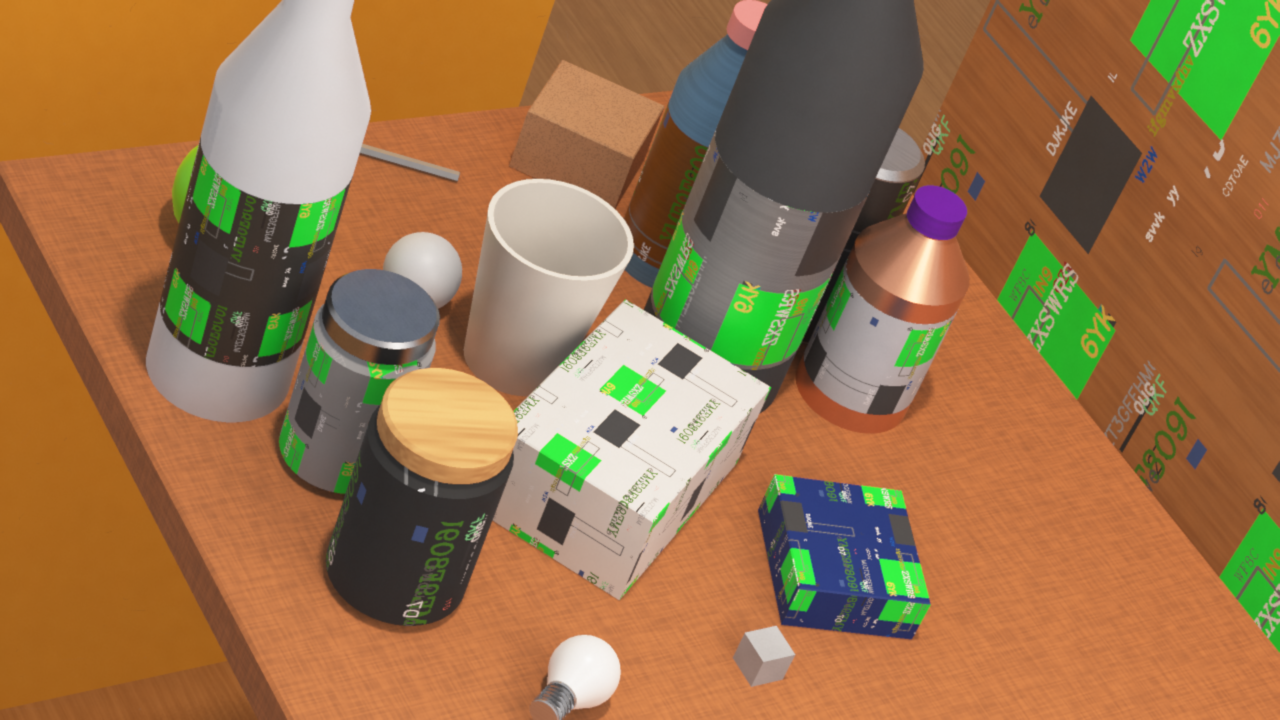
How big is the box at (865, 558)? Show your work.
Real span ≈ 8.1 cm
Edges: (766, 548), (920, 565)
Span in pixels = √((920 − 766)² + (565 − 548)²) = 155 px
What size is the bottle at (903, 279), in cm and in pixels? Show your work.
Real span ≈ 15.2 cm
Edges: (832, 423), (948, 191)
Span in pixels = √((948 − 832)² + (423 − 191)²) = 259 px
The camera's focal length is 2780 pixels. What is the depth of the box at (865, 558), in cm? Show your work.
Distance = focal length × real span / span in pixels = 2780 × 8.1 / 155 = 145.3 cm
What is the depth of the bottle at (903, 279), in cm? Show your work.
Distance = focal length × real span / span in pixels = 2780 × 15.2 / 259 = 163.2 cm
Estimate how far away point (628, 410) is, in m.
1.431
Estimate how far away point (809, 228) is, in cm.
144.9
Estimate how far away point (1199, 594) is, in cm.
155.4
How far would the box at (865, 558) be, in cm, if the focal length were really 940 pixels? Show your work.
Distance = focal length × real span / span in pixels = 940 × 8.1 / 155 = 49.1 cm
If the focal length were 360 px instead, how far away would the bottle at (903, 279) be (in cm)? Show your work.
Distance = focal length × real span / span in pixels = 360 × 15.2 / 259 = 21.1 cm
